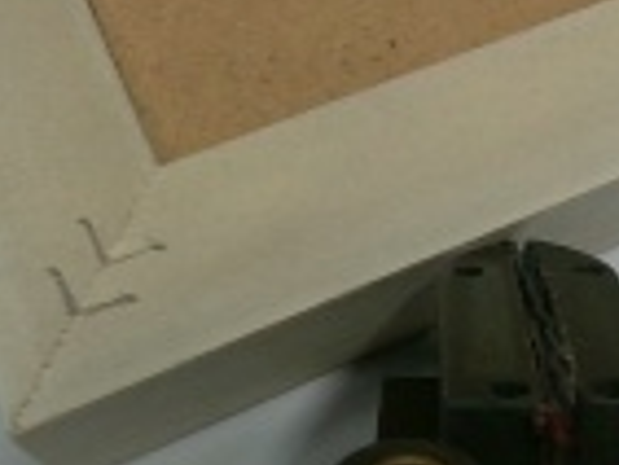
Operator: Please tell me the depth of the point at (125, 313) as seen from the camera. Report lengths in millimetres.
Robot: Roughly 129 millimetres from the viewpoint.
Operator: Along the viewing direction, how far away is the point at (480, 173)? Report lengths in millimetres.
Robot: The depth is 120 millimetres.
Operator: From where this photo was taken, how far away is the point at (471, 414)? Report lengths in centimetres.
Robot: Somewhere near 7.7 centimetres.
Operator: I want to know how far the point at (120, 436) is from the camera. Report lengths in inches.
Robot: Maybe 5.3 inches.
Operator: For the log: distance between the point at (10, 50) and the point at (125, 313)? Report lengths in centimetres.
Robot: Approximately 4.9 centimetres.
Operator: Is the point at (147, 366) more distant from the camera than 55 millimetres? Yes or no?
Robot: yes
